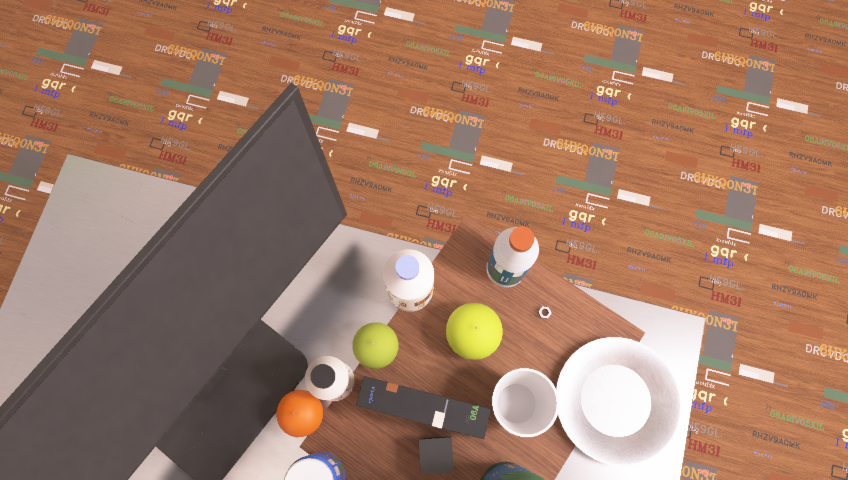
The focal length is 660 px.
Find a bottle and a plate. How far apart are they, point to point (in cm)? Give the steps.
Bottle: at (512, 256), depth ≈ 83.4 cm
Plate: at (618, 401), depth ≈ 92.1 cm
Gap across the image ≈ 26.0 cm
Depth gap = 92.1 - 83.4 = 8.7 cm
Straight-line distance = √(gap across the image² + depth gap²) = √(26.0² + 8.7²) = 27.4 cm
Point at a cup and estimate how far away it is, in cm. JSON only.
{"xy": [525, 402], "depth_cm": 92.1}
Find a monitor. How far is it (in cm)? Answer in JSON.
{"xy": [186, 324], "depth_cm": 67.4}
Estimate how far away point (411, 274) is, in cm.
82.0
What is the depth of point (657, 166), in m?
1.72
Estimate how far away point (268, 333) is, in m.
0.94
